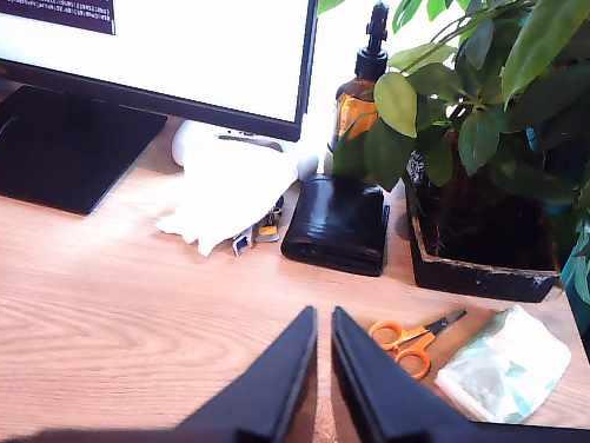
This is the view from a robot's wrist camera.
Comparing the spot at x=227, y=367 with the spot at x=382, y=389, the object at greater depth is the spot at x=227, y=367.
In the real scene, the spot at x=212, y=301 and the spot at x=530, y=414 are separated by 26.0 cm, point to point.
The depth at the spot at x=115, y=70 is 44.7 cm.
The camera is separated from the spot at x=530, y=414 by 39.5 cm.
